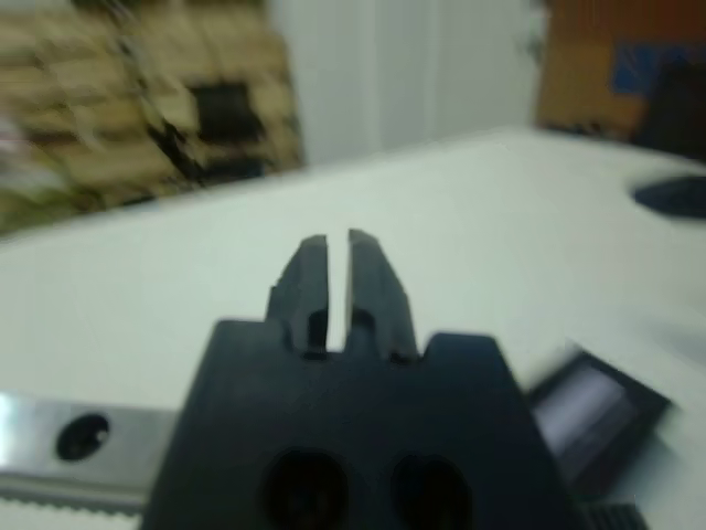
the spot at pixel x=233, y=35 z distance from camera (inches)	88.5
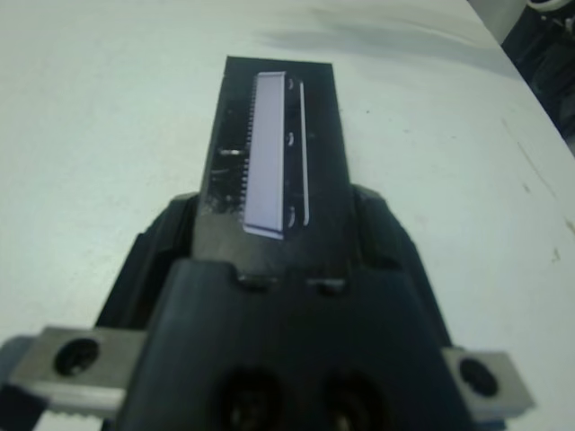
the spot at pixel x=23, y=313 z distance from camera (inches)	4.0
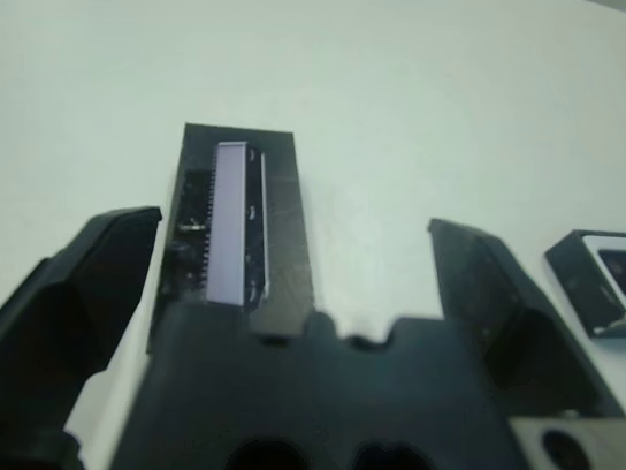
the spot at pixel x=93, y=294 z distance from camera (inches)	2.9
